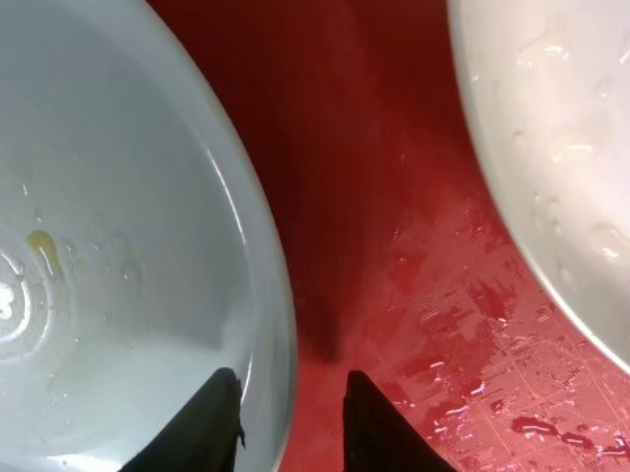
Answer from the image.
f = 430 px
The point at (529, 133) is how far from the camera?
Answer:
8.2 cm
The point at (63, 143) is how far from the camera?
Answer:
9.9 cm
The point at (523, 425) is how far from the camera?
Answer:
10.6 cm
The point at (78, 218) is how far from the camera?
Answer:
10.4 cm
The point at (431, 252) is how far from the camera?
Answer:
9.8 cm
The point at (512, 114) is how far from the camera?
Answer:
8.1 cm
